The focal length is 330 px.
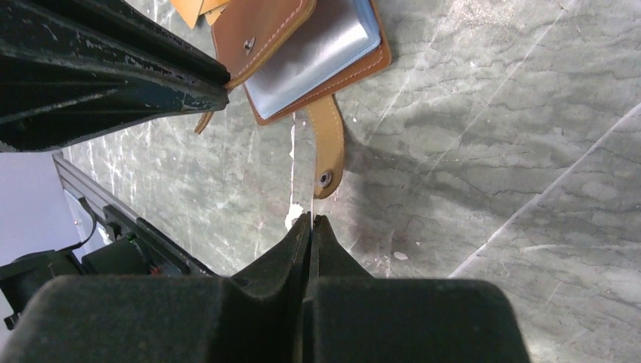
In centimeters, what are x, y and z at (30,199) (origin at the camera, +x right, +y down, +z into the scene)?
(-51.4, 3.4, 56.4)

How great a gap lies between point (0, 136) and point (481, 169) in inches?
7.32

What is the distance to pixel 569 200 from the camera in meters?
0.130

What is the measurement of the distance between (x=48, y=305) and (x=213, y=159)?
9.99 inches

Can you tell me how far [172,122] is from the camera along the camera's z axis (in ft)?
0.962

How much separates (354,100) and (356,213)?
6.8 cm

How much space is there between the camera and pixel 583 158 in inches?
4.81

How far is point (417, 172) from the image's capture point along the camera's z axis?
166 mm

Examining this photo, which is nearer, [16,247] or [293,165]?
[293,165]

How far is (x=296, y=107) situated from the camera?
0.602 feet

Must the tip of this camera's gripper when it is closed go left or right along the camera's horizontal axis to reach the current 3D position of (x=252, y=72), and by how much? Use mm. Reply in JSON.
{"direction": "left", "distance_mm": 25}

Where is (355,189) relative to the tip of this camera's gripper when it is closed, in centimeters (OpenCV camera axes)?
(2.3, -1.3, 4.4)

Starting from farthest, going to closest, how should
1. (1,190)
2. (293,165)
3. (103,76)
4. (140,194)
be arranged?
1. (1,190)
2. (140,194)
3. (293,165)
4. (103,76)

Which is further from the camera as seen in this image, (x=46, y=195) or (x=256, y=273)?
(x=46, y=195)

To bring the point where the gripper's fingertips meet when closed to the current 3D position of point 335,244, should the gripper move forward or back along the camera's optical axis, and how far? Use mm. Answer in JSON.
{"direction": "back", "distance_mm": 45}

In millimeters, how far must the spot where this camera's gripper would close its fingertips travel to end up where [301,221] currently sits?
19

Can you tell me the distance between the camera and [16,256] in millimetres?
571

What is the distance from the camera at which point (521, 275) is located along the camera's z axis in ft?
0.497

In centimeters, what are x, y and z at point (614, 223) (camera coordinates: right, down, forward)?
(11.0, 1.7, 12.3)

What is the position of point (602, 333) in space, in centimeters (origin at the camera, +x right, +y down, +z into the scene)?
(11.8, 6.5, 13.9)

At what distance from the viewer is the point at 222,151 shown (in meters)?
0.262

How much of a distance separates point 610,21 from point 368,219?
0.443 feet

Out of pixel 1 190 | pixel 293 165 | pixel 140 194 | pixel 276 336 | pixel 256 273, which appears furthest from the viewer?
pixel 1 190

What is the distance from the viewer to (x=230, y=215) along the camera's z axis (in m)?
0.288

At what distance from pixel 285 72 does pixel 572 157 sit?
134mm

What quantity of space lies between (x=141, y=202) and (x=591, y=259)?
1.419ft

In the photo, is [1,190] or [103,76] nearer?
[103,76]
